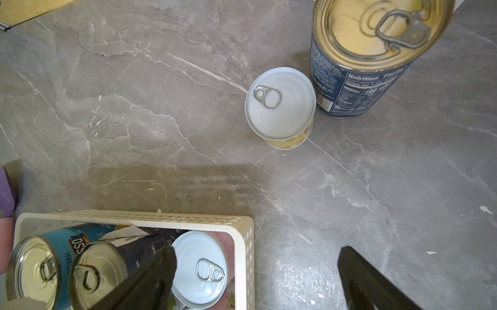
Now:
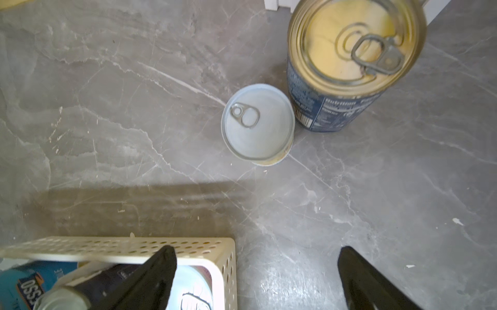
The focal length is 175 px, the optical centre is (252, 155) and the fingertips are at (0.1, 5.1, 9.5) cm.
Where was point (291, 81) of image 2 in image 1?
[314, 61]
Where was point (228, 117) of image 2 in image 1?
[252, 99]
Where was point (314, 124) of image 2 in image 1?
[334, 108]
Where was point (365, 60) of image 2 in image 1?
[389, 35]
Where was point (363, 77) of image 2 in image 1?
[387, 52]
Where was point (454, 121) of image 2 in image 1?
[486, 106]
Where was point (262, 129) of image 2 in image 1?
[284, 110]
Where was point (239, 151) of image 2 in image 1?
[261, 131]
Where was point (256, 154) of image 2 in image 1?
[277, 133]
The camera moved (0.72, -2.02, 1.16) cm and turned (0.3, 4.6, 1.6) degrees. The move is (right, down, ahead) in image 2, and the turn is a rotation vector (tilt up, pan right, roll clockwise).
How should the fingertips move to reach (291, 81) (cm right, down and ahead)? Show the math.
In image 1: (314, 61)
Lens distortion: small, but non-square pixels can throw off triangulation
Depth ≈ 14.9 cm
Right of the camera ≈ 3.3 cm
Down from the camera ≈ -5.9 cm
Offset = (right, down, depth) − fingertips = (3.3, -5.9, 14.9) − (0.1, 5.1, 9.5) = (3.2, -11.0, 5.4) cm
Between the fingers? no
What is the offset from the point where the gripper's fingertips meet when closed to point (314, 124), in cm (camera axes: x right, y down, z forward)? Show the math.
In image 1: (334, 108)
Lens distortion: small
Corrected for the turn = (334, 108) rotated by (-0.3, -4.6, -1.6) degrees = (316, 109)
Parallax in y = 109 − 124 = -15 px
Pixels from centre = 109 − 155 = -46 px
Depth = (focal length × move down − pixels from centre × move ahead) ÷ parallax = (175 × (-2.02) − (-46) × 1.16) ÷ (-15) = (-353.5 − (-53.36)) ÷ (-15) = -300.14 ÷ (-15) = 20.0 cm
Right of the camera ≈ 7.1 cm
Down from the camera ≈ -3.3 cm
Offset = (right, down, depth) − fingertips = (7.1, -3.3, 20.0) − (0.1, 5.1, 9.5) = (7.0, -8.4, 10.5) cm
Between the fingers? no
